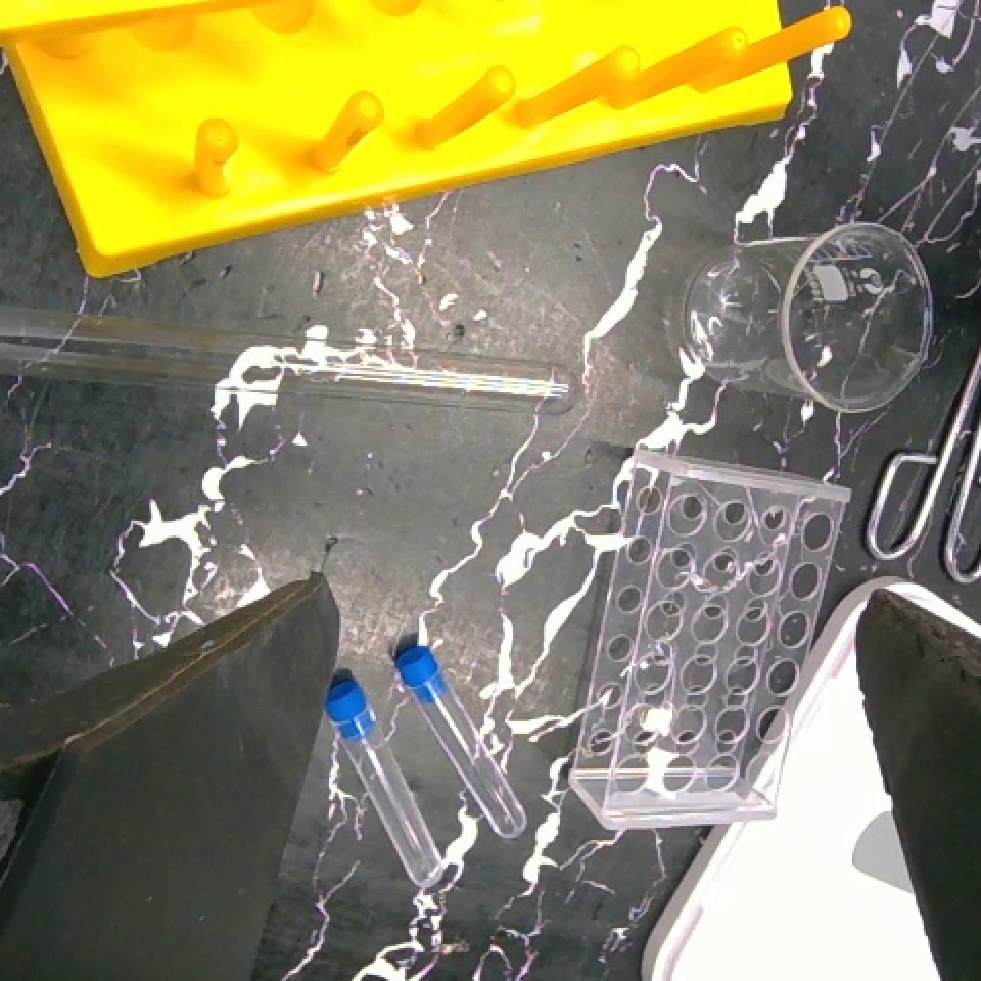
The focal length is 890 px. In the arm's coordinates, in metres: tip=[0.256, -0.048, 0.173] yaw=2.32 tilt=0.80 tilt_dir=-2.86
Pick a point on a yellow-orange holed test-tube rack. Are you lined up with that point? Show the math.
Yellow-orange holed test-tube rack: pixel (366, 103)
Going straight down, the gripper lands at: (392, 474)
Gap right in the image: about -0.020 m
Gap up in the image: about 0.095 m
Image right, in the arm's axes = (cos(yaw), sin(yaw)) = (cos(2.32), sin(2.32)) = (-0.681, 0.732)
Image up, in the arm's axes = (-sin(yaw), cos(yaw)) = (-0.732, -0.681)
Move = gap right * image right + gap up * image up = -0.020 * (-0.681, 0.732) + 0.095 * (-0.732, -0.681) = (-0.056, -0.079) m
Target = tip + move = (0.256, -0.048) + (-0.056, -0.079) = (0.200, -0.127) m
Distance to move = sqrt((-0.056)^2 + (-0.079)^2) = 0.097 m
Lined up (within 0.02 m)? 0.097 >= 0.02, so no
